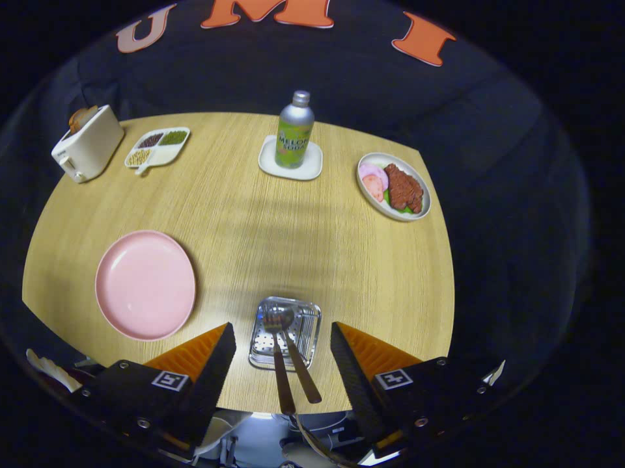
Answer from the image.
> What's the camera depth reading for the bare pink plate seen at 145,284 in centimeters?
25.6
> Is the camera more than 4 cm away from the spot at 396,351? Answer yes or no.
Yes
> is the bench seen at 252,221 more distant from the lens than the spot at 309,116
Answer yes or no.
Yes
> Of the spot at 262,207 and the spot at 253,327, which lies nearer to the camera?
spot at 253,327
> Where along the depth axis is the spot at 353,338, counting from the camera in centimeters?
11.5
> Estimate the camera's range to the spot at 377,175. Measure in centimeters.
45.0
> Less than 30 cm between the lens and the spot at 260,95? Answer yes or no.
No
